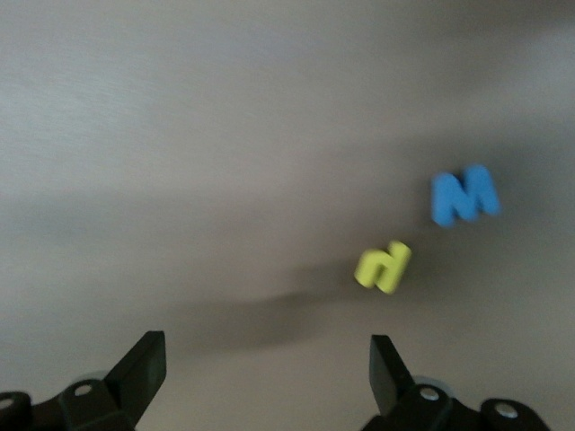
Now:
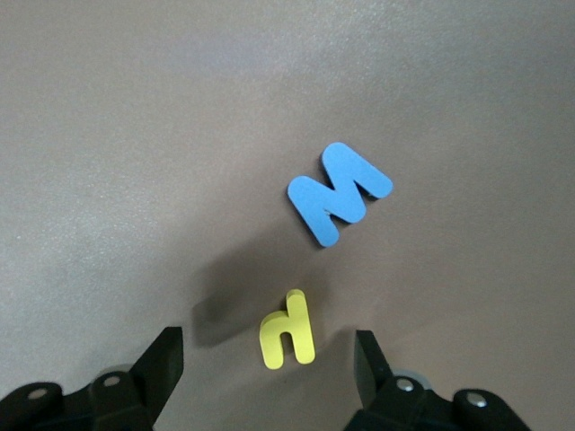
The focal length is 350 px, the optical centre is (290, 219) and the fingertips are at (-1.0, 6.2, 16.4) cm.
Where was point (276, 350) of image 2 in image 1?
[370, 274]
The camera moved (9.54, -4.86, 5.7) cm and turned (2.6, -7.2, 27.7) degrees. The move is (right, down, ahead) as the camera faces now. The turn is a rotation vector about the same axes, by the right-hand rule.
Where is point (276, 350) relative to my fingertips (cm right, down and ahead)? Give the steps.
Match in image 1: (370, 274)
Lens distortion: small
Without the rotation = (370, 274) rotated by (-2.6, 7.2, -27.7) degrees = (438, 236)
Parallax in x = 438 - 276 = 162 px
Pixels from centre = 438 - 290 = 148 px
Depth = (focal length * move right - pixels from centre * move ahead) / parallax = (350 * 9.54 - 148 * 5.7) / 162 = (3339 - 843.6) / 162 = 2495.4 / 162 = 15.4 cm
Right of the camera = (x - centre x) * depth / focal length = (276 - 290) * 15.4 / 350 = -0.6 cm
Down from the camera = (y - centre y) * depth / focal length = (350 - 219) * 15.4 / 350 = 5.8 cm
From the fingertips = (right, down, depth) - fingertips = (-0.6, 5.8, 15.4) - (-1.0, 6.2, 16.4) = (0.4, -0.4, -1.0) cm
Is that point where the fingertips would close? yes
